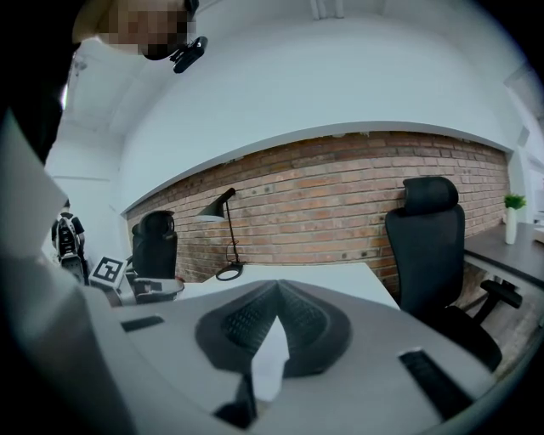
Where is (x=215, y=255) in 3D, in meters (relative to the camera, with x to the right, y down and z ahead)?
(-0.459, 0.296, 0.897)

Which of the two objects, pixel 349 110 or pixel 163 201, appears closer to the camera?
pixel 349 110

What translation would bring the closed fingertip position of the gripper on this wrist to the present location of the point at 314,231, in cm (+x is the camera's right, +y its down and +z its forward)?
(21.9, 3.0, 57.1)

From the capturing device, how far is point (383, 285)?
567 millimetres

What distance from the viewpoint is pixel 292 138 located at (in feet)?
1.989

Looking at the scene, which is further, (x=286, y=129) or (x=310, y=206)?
(x=310, y=206)

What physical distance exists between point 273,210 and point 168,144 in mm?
1096

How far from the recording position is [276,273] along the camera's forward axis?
2.107 feet

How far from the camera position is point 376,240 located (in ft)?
1.900

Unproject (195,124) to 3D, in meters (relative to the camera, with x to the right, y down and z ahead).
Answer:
(-0.586, -0.674, 0.728)

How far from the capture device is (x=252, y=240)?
0.792m

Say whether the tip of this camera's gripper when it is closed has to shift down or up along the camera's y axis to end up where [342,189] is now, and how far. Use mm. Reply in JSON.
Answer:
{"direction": "up", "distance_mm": 197}

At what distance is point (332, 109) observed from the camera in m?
0.476

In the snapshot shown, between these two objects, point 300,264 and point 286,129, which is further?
point 300,264

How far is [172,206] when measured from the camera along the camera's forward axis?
3.439ft

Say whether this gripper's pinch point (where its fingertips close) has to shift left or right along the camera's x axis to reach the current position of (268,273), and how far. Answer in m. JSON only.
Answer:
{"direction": "left", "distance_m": 0.035}

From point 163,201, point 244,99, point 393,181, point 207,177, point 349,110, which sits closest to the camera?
point 349,110

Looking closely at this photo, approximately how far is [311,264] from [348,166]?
580 millimetres

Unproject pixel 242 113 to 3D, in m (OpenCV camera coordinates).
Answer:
(-0.193, -0.598, 0.613)

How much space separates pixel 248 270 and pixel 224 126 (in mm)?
883

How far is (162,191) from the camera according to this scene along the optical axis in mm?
1099

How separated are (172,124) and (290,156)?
113.3 centimetres

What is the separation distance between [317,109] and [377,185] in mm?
496

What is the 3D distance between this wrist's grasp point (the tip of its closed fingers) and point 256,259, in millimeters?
732

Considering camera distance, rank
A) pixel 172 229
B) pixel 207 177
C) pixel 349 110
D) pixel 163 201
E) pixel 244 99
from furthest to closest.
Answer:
pixel 163 201, pixel 207 177, pixel 172 229, pixel 244 99, pixel 349 110

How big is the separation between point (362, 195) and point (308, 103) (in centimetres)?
54.8

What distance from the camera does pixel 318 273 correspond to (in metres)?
0.591
